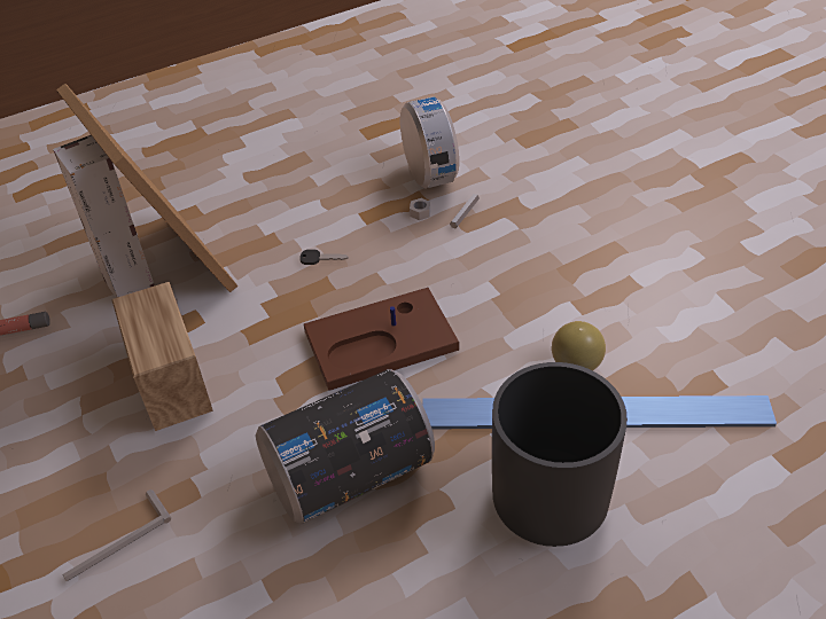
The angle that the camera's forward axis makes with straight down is 45°.
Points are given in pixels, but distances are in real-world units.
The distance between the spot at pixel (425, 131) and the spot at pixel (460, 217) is 8.7 centimetres.
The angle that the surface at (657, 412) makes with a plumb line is 90°.
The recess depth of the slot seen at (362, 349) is 0.6 centimetres.
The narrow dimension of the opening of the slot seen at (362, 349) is 3.2 centimetres.
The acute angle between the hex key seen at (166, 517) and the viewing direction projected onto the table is 56°.
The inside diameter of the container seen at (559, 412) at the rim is 7.9 centimetres.
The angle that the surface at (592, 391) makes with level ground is 90°.
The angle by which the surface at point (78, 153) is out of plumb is 90°.
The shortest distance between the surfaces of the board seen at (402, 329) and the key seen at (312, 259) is 7.3 centimetres.
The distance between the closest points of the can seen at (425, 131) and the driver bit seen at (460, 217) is 2.3 centimetres.
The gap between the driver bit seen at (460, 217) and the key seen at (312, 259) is 10.3 centimetres.
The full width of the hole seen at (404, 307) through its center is 1.4 centimetres.
